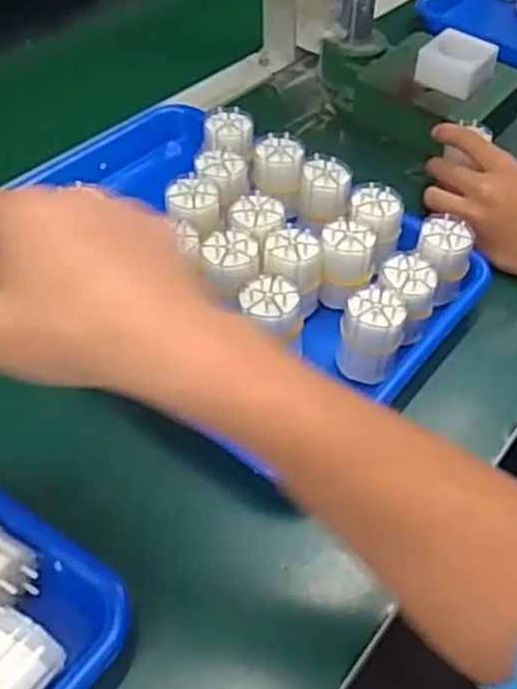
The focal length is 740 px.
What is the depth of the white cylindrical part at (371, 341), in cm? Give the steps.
Opposite edges: (384, 288), (353, 381)
Real span ≈ 6.4 cm
Apparent span = √((384 - 353)² + (381 - 288)²) = 98 px
Distance from the camera = focal length × real span / apparent span = 740 × 6.4 / 98 = 48.3 cm
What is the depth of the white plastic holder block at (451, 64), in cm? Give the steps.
Opposite edges: (418, 51), (490, 77)
Real span ≈ 7.2 cm
Apparent span = √((490 - 418)² + (77 - 51)²) = 77 px
Distance from the camera = focal length × real span / apparent span = 740 × 7.2 / 77 = 69.2 cm
